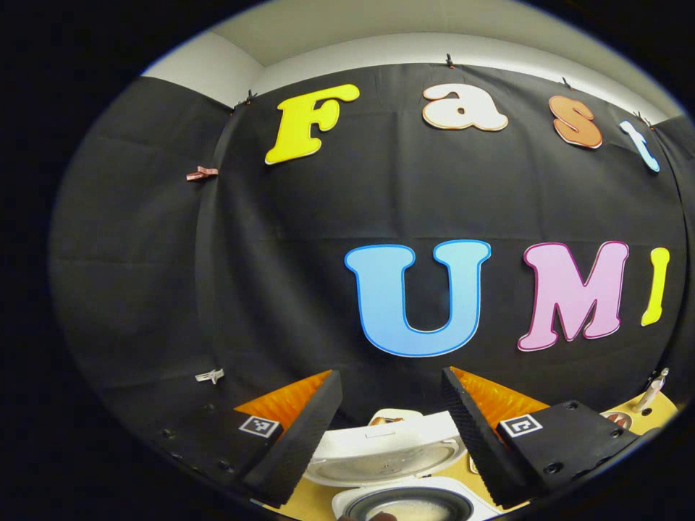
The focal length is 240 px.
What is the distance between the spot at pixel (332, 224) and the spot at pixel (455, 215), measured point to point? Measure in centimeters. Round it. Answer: Around 29 cm, point to point.
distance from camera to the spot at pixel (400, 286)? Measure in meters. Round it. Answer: I'd estimate 0.51 m.
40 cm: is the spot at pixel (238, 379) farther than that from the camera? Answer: Yes.
